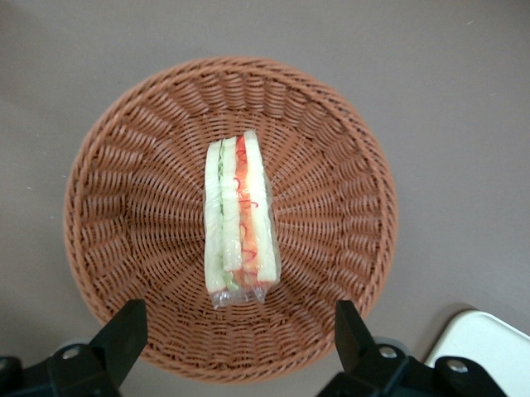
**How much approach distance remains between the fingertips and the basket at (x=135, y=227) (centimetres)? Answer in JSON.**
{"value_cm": 15.6}

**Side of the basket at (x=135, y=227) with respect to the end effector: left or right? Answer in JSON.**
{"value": "left"}

